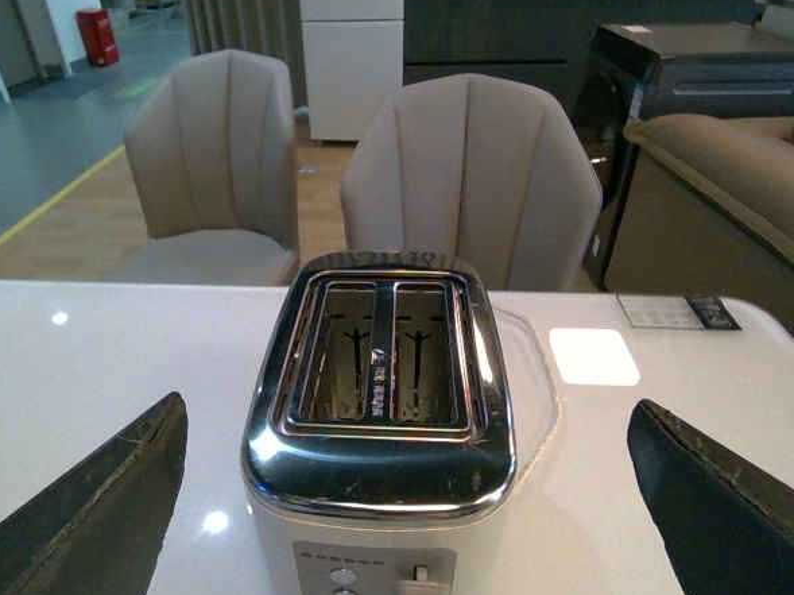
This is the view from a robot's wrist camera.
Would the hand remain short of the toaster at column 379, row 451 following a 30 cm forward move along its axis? No.
